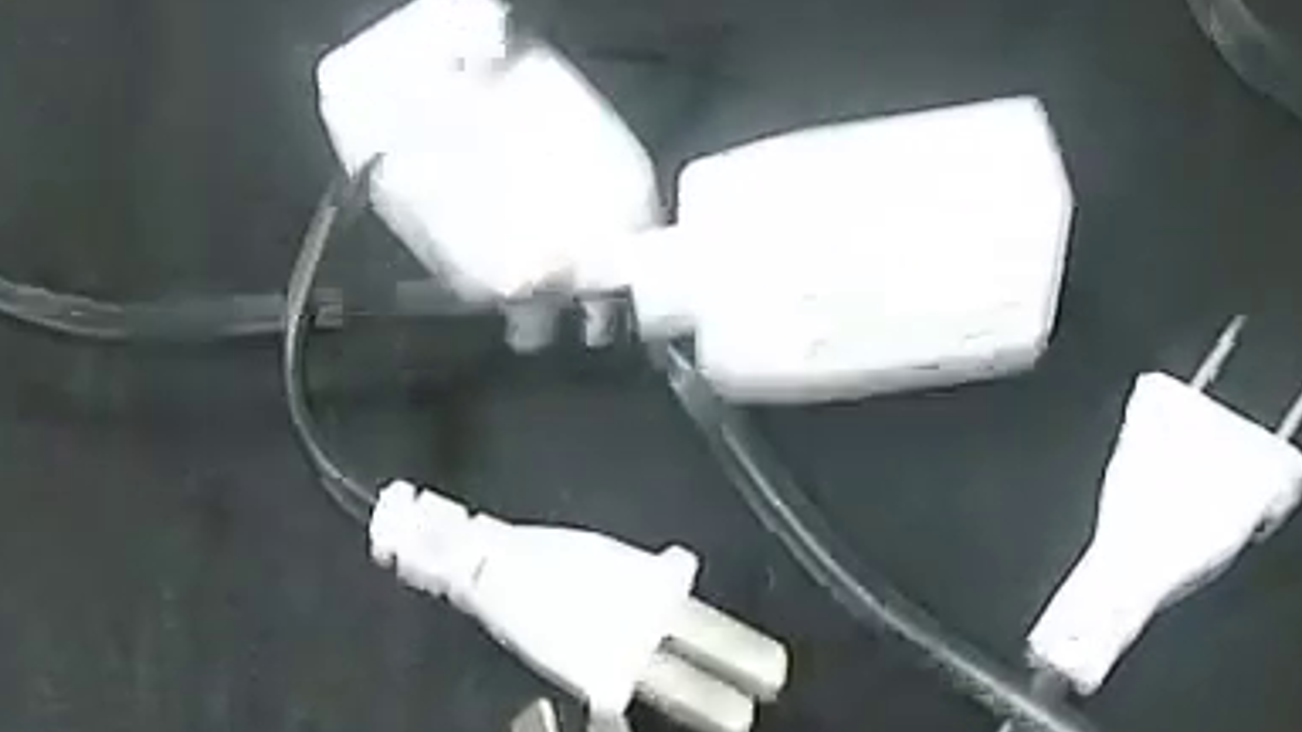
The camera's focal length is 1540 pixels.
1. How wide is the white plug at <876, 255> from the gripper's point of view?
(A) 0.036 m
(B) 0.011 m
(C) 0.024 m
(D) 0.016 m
(A)
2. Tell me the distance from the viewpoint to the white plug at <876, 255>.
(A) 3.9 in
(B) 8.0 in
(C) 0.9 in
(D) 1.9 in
(B)
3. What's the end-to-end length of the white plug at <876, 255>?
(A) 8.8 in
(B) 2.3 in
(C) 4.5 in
(B)
